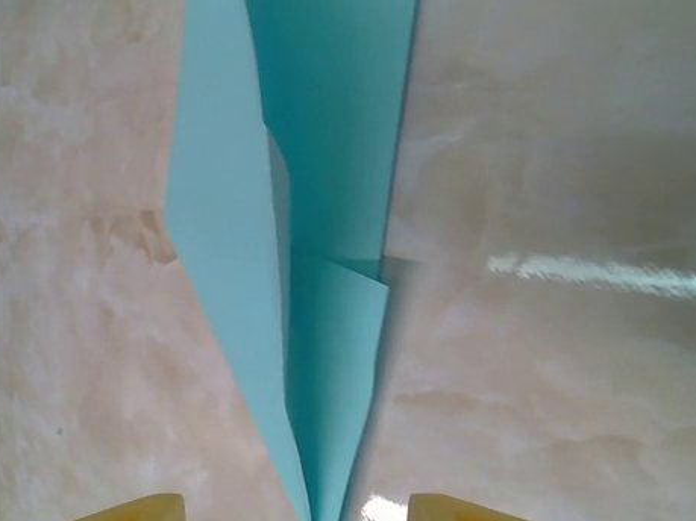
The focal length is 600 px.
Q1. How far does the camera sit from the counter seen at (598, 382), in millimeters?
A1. 132 mm

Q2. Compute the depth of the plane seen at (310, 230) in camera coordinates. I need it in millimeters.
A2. 177 mm

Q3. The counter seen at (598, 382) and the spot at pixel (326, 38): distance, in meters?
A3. 0.116 m

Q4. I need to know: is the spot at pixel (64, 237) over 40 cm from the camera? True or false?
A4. False

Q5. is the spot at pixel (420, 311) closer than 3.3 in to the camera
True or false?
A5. False

